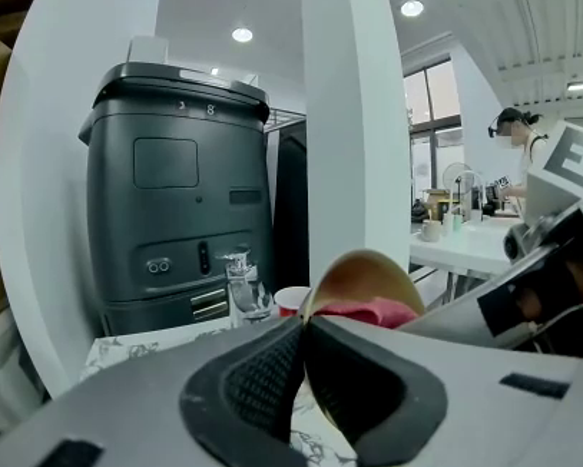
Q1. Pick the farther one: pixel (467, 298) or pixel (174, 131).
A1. pixel (174, 131)

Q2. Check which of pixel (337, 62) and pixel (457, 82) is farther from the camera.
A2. pixel (457, 82)

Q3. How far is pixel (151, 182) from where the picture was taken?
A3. 457 mm

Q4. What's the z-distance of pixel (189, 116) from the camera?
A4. 488 mm

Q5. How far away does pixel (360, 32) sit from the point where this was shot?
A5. 412 mm

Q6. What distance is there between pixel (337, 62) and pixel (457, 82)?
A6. 5633 mm

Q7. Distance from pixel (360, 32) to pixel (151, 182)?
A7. 656 mm

